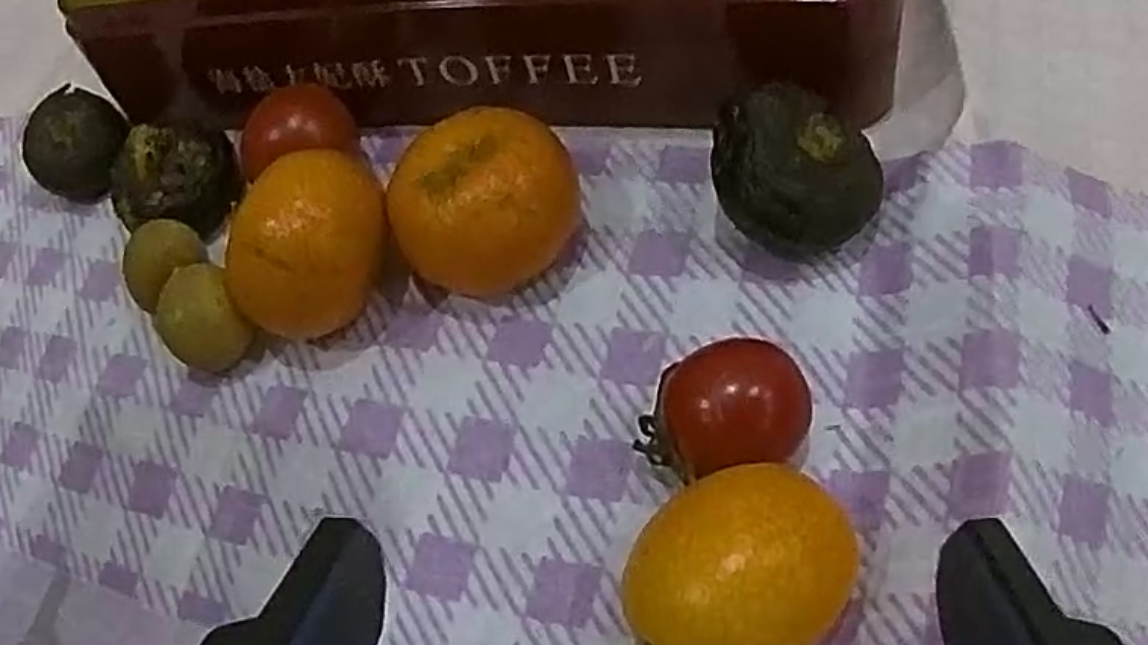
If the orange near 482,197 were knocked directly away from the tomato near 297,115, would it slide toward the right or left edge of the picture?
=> Right
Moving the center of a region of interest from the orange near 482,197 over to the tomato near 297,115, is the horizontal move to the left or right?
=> Left
